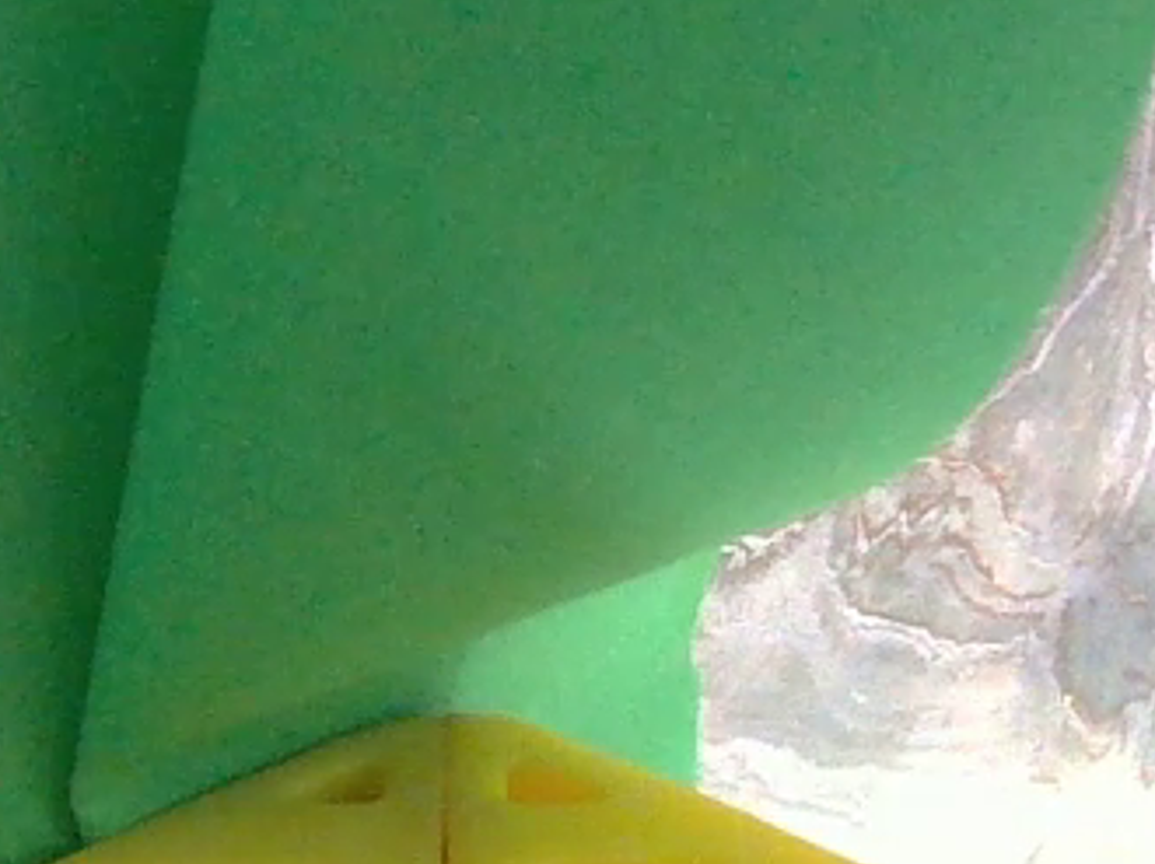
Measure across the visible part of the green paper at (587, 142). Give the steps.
Real span ≈ 4.2 cm
Edge pixels: (206, 69), (1078, 238)
Span in the image = √((1078 − 206)² + (238 − 69)²) = 888 px
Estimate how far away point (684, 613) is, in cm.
10.9
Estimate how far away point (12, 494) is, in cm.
6.5
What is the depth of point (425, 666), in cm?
8.7
